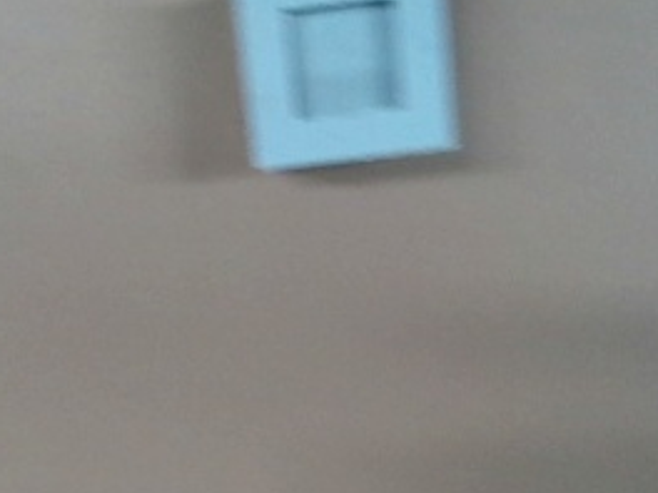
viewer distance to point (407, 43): 44.7 centimeters
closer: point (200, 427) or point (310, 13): point (310, 13)
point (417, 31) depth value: 44.6 centimeters
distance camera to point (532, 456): 55.7 centimeters
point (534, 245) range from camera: 54.1 centimeters
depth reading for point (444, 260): 53.8 centimeters
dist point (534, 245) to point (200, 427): 21.1 centimeters
